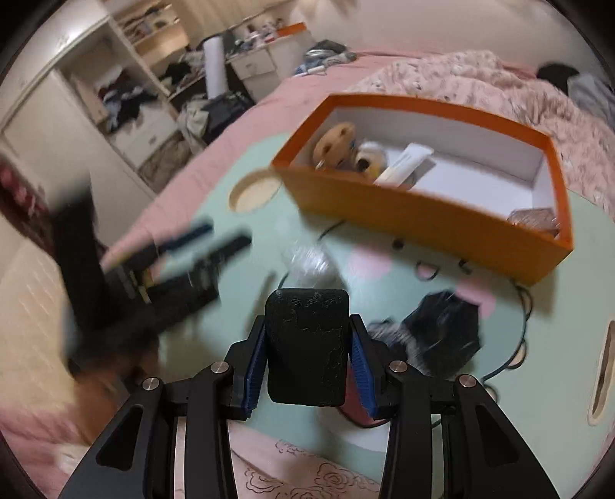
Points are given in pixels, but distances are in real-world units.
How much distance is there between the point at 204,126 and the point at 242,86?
39.6cm

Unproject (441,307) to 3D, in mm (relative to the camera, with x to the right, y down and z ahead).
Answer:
(77, 27, 120)

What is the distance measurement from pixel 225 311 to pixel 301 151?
0.17 m

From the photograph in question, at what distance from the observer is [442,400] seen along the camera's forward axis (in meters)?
0.06

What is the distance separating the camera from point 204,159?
87.2cm

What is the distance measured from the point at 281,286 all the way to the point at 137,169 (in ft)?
6.26

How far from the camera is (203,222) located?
228 millimetres

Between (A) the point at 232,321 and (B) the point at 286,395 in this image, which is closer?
(B) the point at 286,395

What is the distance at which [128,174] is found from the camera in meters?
1.33

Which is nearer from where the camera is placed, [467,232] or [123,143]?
[467,232]

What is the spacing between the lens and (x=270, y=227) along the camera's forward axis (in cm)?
24.5

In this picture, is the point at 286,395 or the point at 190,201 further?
the point at 190,201

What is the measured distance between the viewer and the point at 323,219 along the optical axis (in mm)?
227

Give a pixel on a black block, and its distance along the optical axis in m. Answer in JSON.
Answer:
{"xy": [307, 345], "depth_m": 0.106}

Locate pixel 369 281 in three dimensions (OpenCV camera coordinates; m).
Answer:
(0.049, 0.016, 0.184)

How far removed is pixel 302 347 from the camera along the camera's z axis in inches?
4.16

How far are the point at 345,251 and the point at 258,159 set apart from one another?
0.688ft

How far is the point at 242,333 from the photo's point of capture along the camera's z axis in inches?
7.88

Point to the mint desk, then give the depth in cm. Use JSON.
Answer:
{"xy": [238, 307], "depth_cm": 21.4}
